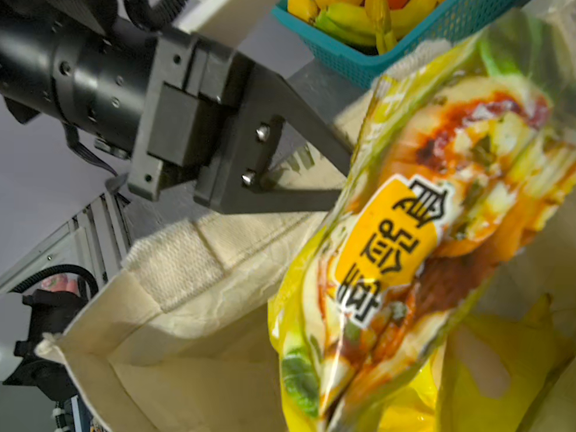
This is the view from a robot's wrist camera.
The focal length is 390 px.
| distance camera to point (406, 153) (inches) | 3.4 |
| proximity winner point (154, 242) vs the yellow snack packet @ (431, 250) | yellow snack packet @ (431, 250) |
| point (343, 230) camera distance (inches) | 3.5 |
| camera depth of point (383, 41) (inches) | 19.2 |
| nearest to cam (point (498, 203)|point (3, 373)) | point (498, 203) |
